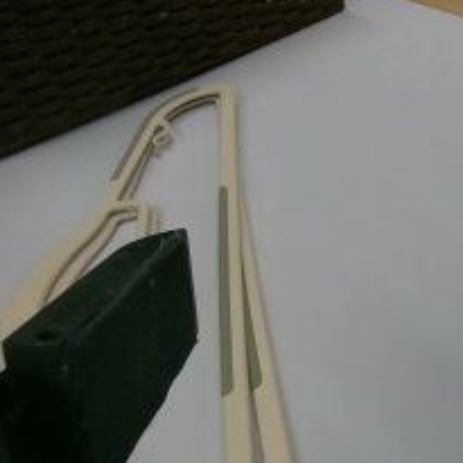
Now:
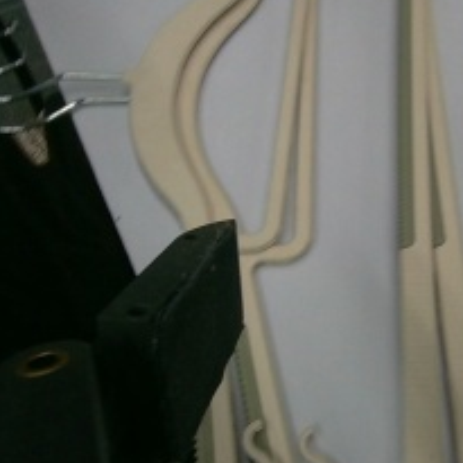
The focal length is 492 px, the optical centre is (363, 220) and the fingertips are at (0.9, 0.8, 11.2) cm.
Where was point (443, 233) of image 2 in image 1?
[260, 376]
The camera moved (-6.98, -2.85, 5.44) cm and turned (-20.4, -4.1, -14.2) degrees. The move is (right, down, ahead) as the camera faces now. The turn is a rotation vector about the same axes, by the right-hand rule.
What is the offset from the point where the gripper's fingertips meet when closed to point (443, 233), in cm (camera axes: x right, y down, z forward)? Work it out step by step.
In image 1: (260, 376)
Lens distortion: small
Without the rotation = (260, 376) rotated by (20.4, 4.1, 14.2) degrees = (287, 173)
Shift in x = 287 - 443 = -156 px
Pixels from centre = 287 - 363 = -76 px
Depth = (focal length * move right - pixels from centre * move ahead) / shift = (492 * (-6.98) - (-76) * 5.44) / (-156) = (-3434.16 - (-413.44)) / (-156) = -3020.72 / (-156) = 19.4 cm
Right of the camera = (x - centre x) * depth / focal length = (443 - 363) * 19.4 / 492 = 3.2 cm
Down from the camera = (y - centre y) * depth / focal length = (233 - 220) * 19.4 / 492 = 0.5 cm
From the fingertips = (right, down, depth) - fingertips = (3.2, 0.5, 19.4) - (0.9, 0.8, 11.2) = (2.3, -0.3, 8.2) cm
Between the fingers? no
